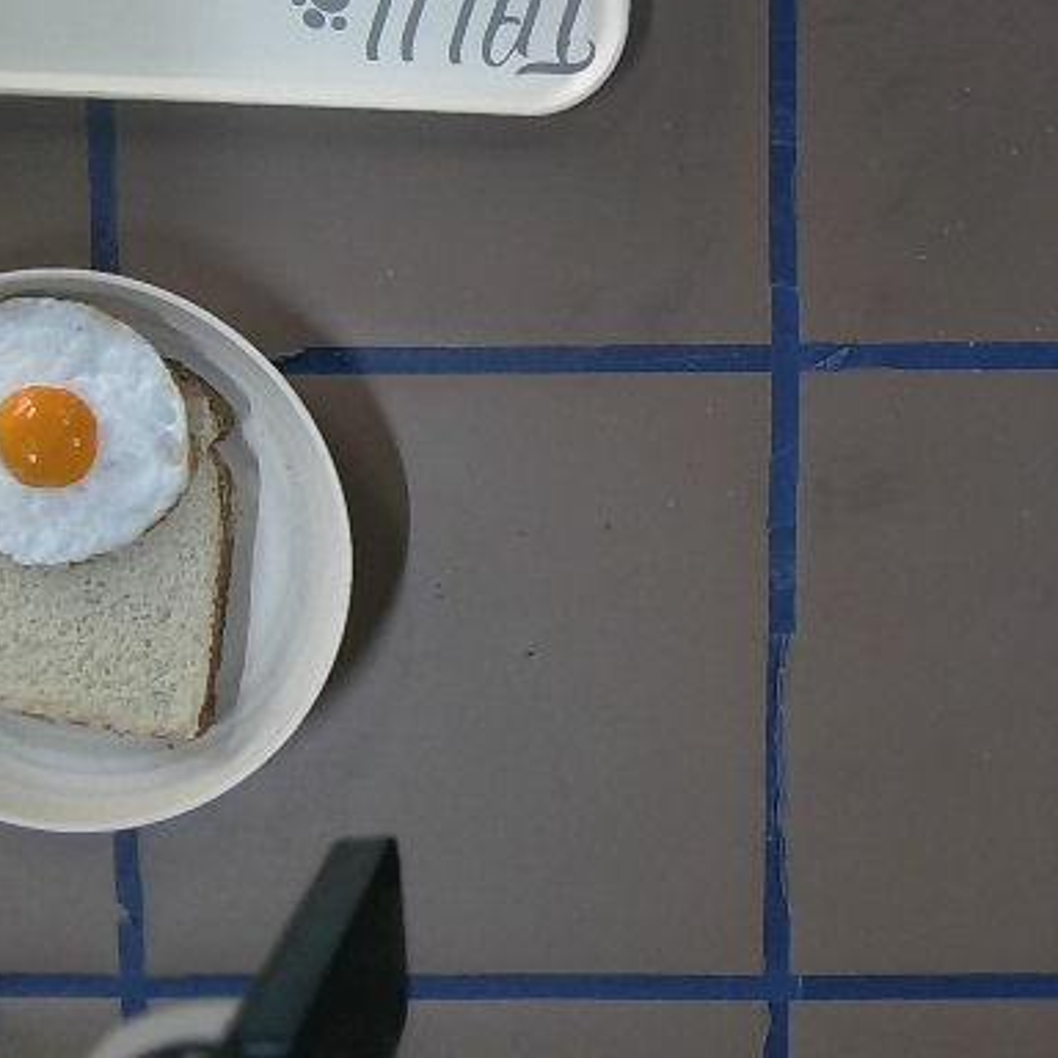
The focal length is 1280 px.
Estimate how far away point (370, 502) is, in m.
0.466
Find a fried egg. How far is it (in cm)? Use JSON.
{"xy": [56, 417], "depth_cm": 43.2}
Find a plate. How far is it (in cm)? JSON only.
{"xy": [6, 767], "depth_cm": 45.9}
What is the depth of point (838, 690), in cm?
47.0
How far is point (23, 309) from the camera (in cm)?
43.6
